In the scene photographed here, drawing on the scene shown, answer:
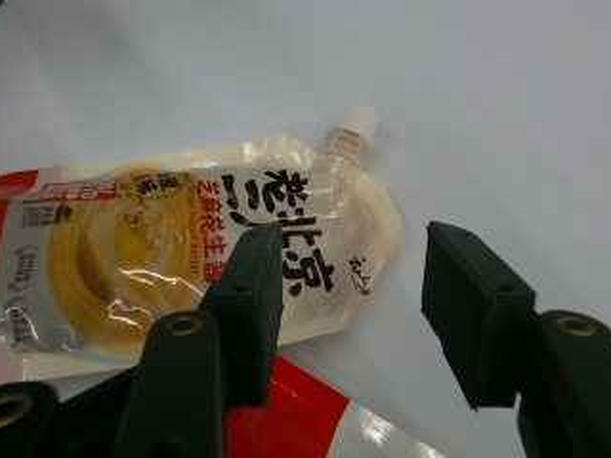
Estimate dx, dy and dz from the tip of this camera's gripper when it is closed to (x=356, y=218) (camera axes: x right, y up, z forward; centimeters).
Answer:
(0.7, 1.1, 5.1)

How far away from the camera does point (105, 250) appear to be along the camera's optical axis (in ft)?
0.46

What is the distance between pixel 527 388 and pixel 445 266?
2.8 cm

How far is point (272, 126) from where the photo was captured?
195 mm

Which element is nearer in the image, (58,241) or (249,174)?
(58,241)

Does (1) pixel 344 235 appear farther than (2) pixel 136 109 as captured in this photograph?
No

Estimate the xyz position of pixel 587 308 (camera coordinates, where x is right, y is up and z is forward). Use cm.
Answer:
(11.7, -3.3, 16.8)

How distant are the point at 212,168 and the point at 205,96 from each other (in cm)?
4.4

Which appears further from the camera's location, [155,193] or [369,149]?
[369,149]

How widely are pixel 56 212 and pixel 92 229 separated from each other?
0.050 ft

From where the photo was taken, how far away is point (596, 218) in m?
0.19

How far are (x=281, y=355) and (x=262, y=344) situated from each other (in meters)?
0.08

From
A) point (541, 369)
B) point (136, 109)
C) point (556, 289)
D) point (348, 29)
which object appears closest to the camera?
point (541, 369)

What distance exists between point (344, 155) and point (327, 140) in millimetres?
13

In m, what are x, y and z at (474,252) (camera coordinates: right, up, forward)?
(0.035, -0.005, 0.084)

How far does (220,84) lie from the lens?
20.4cm

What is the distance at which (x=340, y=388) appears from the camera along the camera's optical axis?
148 mm

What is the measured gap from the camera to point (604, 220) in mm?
187

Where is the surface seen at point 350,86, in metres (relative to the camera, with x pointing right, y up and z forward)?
(0.023, 0.072, 0.210)

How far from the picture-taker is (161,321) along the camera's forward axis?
0.07 m

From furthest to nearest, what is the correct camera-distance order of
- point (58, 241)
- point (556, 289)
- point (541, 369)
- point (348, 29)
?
point (348, 29), point (556, 289), point (58, 241), point (541, 369)

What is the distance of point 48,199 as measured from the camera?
149 millimetres

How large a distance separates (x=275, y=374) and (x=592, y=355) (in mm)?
100

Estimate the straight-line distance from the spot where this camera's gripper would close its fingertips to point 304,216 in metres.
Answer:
0.06

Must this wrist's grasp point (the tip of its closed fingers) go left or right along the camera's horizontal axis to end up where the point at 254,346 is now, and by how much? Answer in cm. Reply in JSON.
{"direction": "left", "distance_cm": 2.2}

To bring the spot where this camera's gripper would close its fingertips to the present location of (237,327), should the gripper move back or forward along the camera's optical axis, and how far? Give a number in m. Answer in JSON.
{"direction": "back", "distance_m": 0.038}

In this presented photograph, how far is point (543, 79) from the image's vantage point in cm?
22.3
